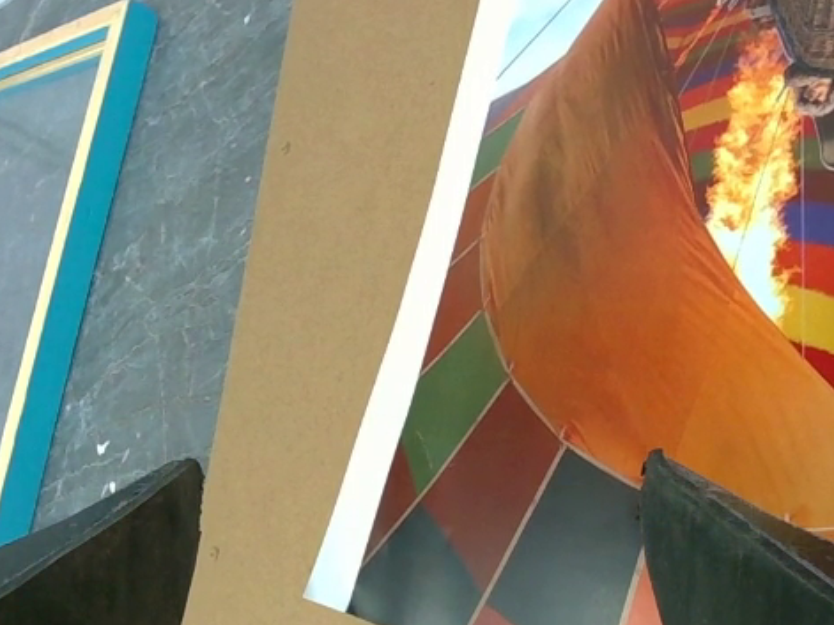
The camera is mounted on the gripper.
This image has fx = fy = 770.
Q: Side offset from my fingertips to the board at pixel (353, 317)?
A: 0.027 metres to the left
Q: Would the hand remain short of the board at pixel (353, 317) following a 0.07 metres forward move along its axis? Yes or no?
A: yes
